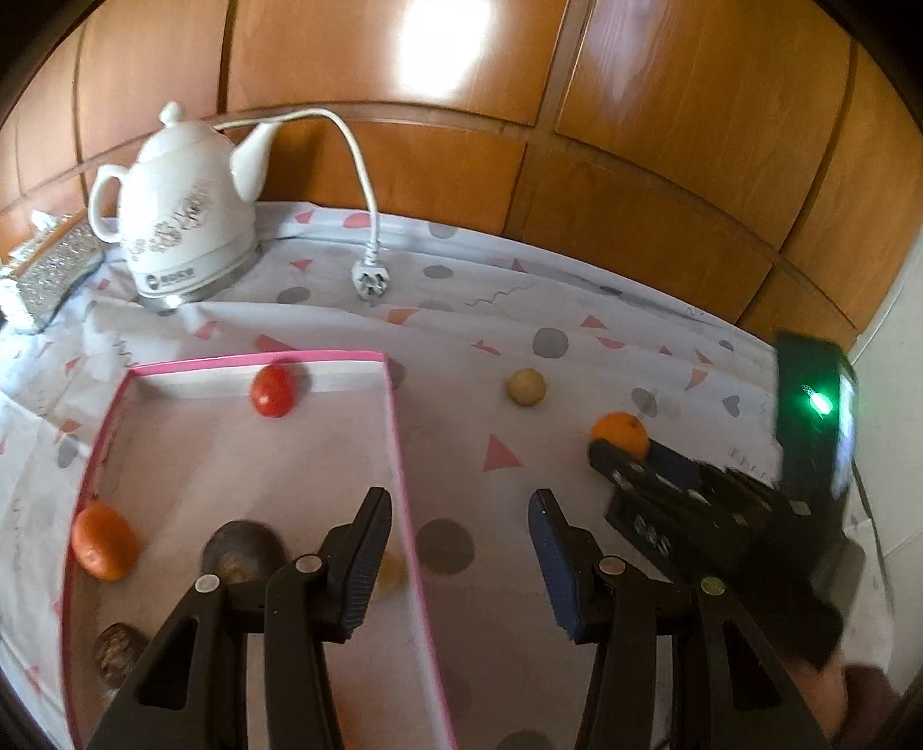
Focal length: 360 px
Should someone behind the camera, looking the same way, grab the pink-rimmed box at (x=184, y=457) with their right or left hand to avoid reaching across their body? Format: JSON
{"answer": "left"}
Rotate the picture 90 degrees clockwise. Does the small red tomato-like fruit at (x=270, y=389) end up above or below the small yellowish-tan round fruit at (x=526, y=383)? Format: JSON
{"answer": "above"}
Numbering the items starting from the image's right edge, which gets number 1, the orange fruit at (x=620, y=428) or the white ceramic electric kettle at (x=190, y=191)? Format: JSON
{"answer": "the orange fruit"}
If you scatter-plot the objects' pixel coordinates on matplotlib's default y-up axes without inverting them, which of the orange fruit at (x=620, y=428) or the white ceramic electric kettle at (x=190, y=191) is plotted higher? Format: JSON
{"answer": "the orange fruit"}
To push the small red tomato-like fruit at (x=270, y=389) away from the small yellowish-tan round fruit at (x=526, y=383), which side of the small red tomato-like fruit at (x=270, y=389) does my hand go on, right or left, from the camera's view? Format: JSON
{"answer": "right"}
